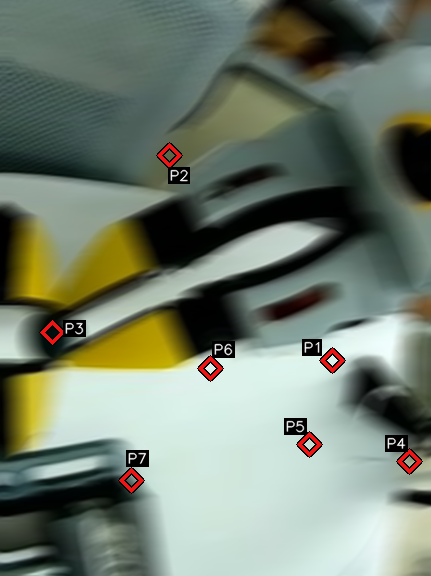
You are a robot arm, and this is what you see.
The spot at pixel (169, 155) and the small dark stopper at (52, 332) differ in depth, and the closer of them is the small dark stopper at (52, 332).
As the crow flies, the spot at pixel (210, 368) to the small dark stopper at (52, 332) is 0.19 metres.
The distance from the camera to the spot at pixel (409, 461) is 2.12 metres.
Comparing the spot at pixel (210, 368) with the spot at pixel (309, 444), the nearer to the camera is the spot at pixel (210, 368).
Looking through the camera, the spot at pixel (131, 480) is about 0.24 metres away.
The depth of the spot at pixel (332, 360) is 0.41 metres.
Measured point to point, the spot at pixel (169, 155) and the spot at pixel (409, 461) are 2.47 metres apart.
